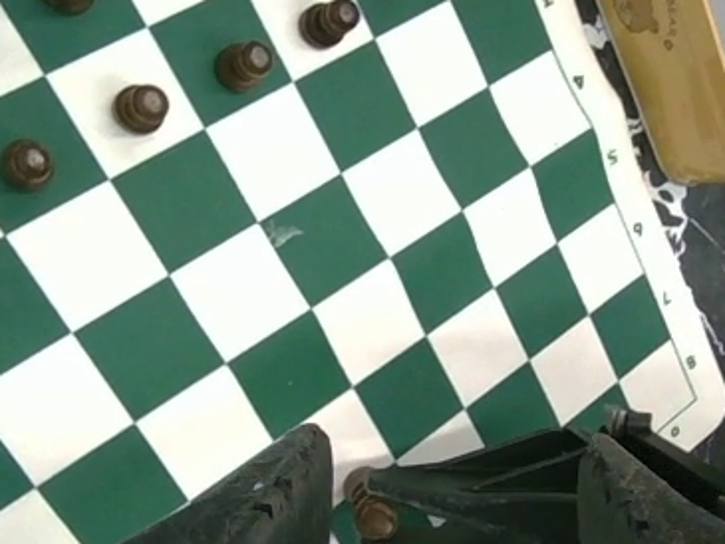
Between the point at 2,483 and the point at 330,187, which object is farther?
the point at 330,187

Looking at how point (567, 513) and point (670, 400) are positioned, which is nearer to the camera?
point (567, 513)

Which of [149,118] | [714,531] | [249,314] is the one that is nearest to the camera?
[714,531]

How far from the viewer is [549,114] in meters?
0.364

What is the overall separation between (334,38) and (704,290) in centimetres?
21.9

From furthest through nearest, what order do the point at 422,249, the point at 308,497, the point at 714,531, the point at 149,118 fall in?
1. the point at 422,249
2. the point at 149,118
3. the point at 308,497
4. the point at 714,531

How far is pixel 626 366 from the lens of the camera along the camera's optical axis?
390 millimetres

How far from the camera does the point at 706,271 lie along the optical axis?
40.7 cm

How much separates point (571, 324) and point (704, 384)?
0.091 m

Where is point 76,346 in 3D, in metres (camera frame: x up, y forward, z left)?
(-0.025, 0.297, 0.094)

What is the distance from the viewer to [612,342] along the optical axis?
1.264 feet

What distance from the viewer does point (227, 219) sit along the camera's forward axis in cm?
31.5

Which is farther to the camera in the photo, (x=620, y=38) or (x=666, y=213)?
(x=666, y=213)

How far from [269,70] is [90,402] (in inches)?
4.96

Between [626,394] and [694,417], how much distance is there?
0.046m

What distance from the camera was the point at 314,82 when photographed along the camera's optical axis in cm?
32.5

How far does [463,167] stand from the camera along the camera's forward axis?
350mm

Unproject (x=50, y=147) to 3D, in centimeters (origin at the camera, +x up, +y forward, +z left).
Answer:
(3.9, 29.2, 9.8)

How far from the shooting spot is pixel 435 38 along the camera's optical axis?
0.343 m

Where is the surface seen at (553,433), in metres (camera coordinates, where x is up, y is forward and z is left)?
(-0.060, 0.312, -0.072)

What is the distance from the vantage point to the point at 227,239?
0.315m

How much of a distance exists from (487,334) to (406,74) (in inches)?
4.33

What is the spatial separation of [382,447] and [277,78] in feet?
0.480
